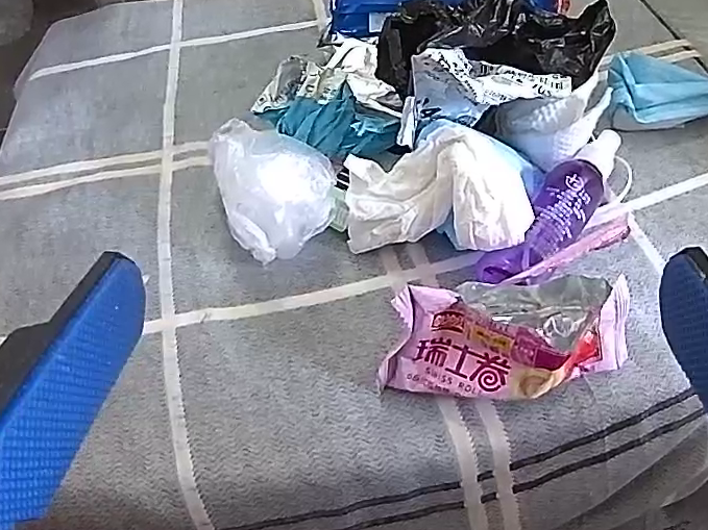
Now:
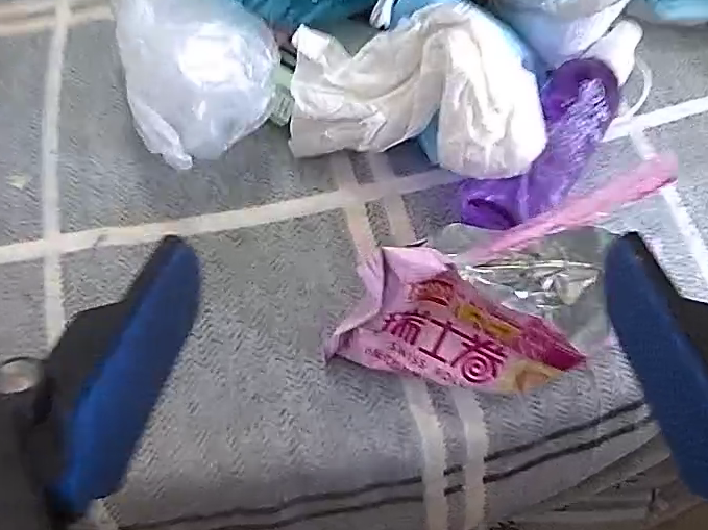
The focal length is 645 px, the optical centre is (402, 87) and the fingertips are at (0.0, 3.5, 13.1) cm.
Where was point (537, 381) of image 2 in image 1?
[537, 385]
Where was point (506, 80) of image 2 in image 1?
[497, 175]
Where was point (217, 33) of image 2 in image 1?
[289, 160]
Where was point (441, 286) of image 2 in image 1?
[455, 316]
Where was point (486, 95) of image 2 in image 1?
[483, 187]
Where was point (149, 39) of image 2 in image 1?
[240, 166]
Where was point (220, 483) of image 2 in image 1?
[298, 486]
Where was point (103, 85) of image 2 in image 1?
[204, 212]
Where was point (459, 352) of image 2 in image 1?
[475, 368]
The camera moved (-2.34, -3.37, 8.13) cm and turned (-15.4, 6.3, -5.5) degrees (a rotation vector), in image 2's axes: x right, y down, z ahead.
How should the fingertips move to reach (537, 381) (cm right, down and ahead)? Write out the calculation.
Match in image 1: (537, 385)
Lens distortion: noticeable, but triangulation still works here
With the camera's turn undone = (537, 385) rotated by (15.4, -6.3, 5.5) degrees = (438, 198)
Disparity in y = 198 − 381 = -183 px
Pixels from centre = 198 − 87 = 111 px
Depth = (focal length × move down − pixels from centre × move ahead) ÷ disparity = (645 × (-3.37) − 111 × 8.13) ÷ (-183) = (-2173.65 − 902.43) ÷ (-183) = -3076.08 ÷ (-183) = 16.8 cm
Right of the camera ≈ 3.9 cm
Down from the camera ≈ 8.4 cm
Offset = (right, down, depth) − fingertips = (3.9, 8.4, 16.8) − (0.0, 3.5, 13.1) = (3.9, 4.9, 3.7) cm
Would closing now pinch that exact spot? no
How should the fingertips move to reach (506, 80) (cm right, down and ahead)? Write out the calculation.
Match in image 1: (497, 175)
Lens distortion: small
With the camera's turn undone = (497, 175) rotated by (15.4, -6.3, 5.5) degrees = (425, 6)
Disparity in x = 425 − 506 = -81 px
Pixels from centre = 425 − 402 = 23 px
Depth = (focal length × move right − pixels from centre × move ahead) ÷ disparity = (645 × (-2.34) − 23 × 8.13) ÷ (-81) = (-1509.3 − 186.99) ÷ (-81) = -1696.29 ÷ (-81) = 20.9 cm
Right of the camera = (x − centre x) × depth ÷ focal length = (506 − 402) × 20.9 ÷ 645 = 3.4 cm
Down from the camera = (y − centre y) × depth ÷ focal length = (80 − 87) × 20.9 ÷ 645 = -0.2 cm
Offset = (right, down, depth) − fingertips = (3.4, -0.2, 20.9) − (0.0, 3.5, 13.1) = (3.4, -3.7, 7.8) cm
Would closing now pinch that exact spot? no
